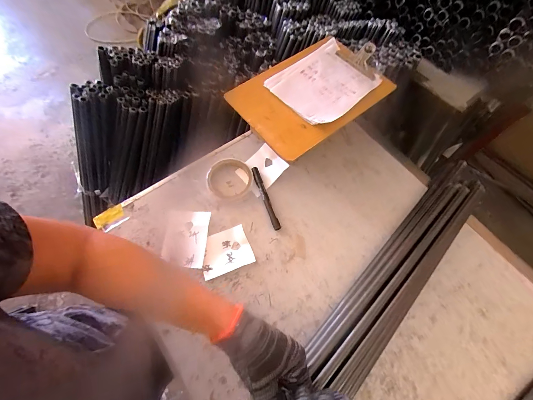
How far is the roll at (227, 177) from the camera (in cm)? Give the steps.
Edge pixels: (206, 179), (253, 178)
True span across the view ≈ 9.5 cm
Span in the image = √((253 - 206)² + (179 - 178)²) = 47 px
Focal length ≈ 260 px
Distance from the camera = focal length × true span / span in the image = 260 × 9.5 / 47 = 52.6 cm
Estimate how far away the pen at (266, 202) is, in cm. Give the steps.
Edge pixels: (253, 167), (278, 230)
True span across the view ≈ 13.6 cm
Span in the image = √((278 - 253)² + (230 - 167)²) = 68 px
Distance from the camera = focal length × true span / span in the image = 260 × 13.6 / 68 = 52.0 cm
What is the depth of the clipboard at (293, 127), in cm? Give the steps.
Edge pixels: (275, 152), (384, 76)
True span across the view ≈ 25.8 cm
Span in the image = √((384 - 275)² + (152 - 76)²) = 133 px
Distance from the camera = focal length × true span / span in the image = 260 × 25.8 / 133 = 50.4 cm
